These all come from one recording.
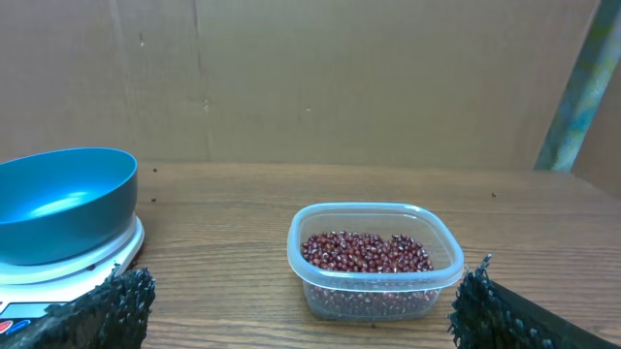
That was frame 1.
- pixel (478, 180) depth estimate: 581 mm.
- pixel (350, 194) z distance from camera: 525 mm.
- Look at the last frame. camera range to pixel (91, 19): 516 mm.
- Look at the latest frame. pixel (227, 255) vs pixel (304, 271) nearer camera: Pixel (304, 271).
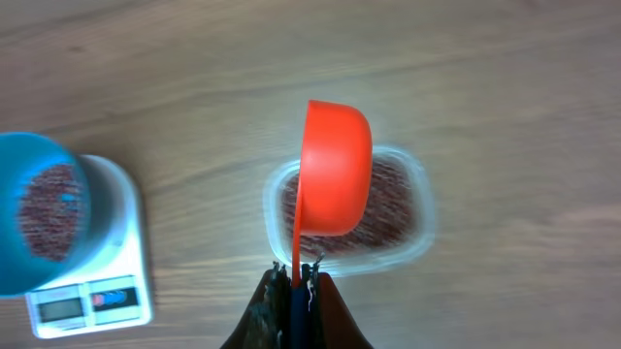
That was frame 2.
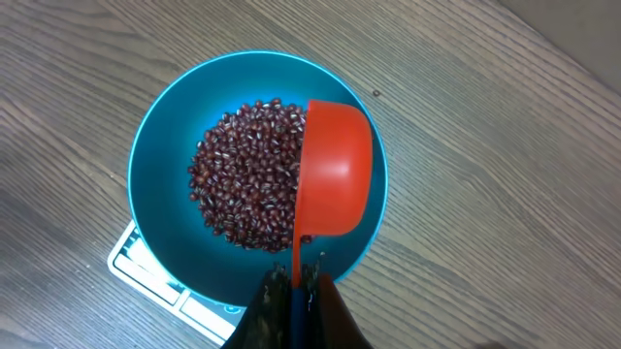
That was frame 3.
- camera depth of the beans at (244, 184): 249 mm.
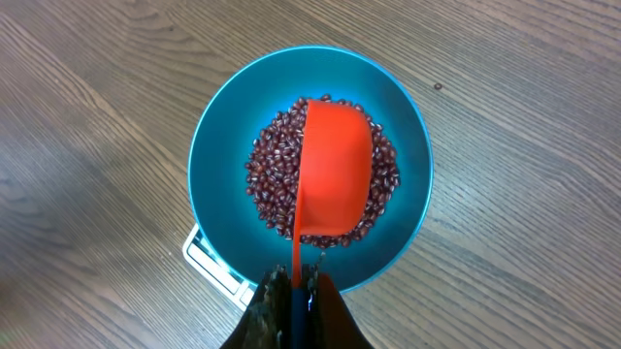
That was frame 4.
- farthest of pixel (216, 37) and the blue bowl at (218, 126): Pixel (216, 37).
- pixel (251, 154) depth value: 272 mm.
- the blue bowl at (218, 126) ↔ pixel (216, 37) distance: 162 mm.
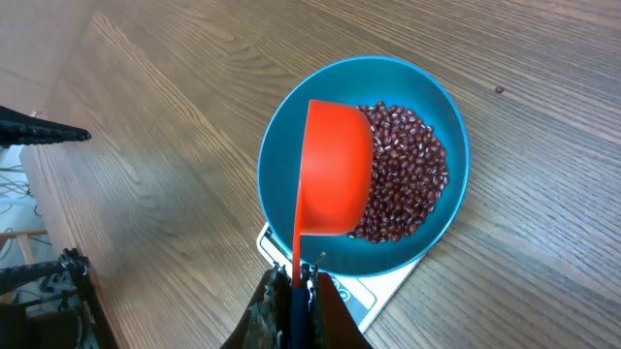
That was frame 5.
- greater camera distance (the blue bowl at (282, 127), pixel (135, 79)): Pixel (135, 79).
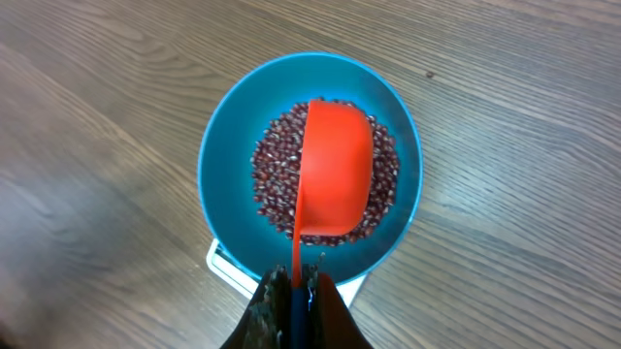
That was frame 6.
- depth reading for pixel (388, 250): 196 mm.
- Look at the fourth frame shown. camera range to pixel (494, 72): 280 mm.
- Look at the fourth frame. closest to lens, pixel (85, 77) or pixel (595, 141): Pixel (595, 141).
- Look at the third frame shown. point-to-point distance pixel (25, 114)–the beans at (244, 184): 229 mm.
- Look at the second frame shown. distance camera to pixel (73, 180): 372 mm.
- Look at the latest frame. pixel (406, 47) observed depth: 304 mm.
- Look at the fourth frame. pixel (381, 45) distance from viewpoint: 305 mm.
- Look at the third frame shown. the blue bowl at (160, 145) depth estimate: 218 mm.
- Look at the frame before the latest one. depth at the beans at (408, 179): 260 mm.
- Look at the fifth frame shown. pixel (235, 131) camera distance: 438 mm.
